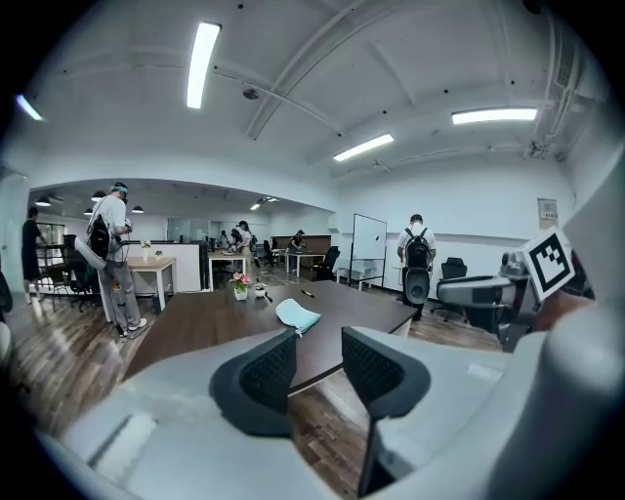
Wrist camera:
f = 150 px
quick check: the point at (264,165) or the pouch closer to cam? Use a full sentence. Of the pouch and the point at (264,165), the one nearer the lens is the pouch.
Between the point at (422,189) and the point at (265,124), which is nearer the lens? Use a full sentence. Of the point at (265,124) and the point at (422,189), nearest the camera position is the point at (265,124).
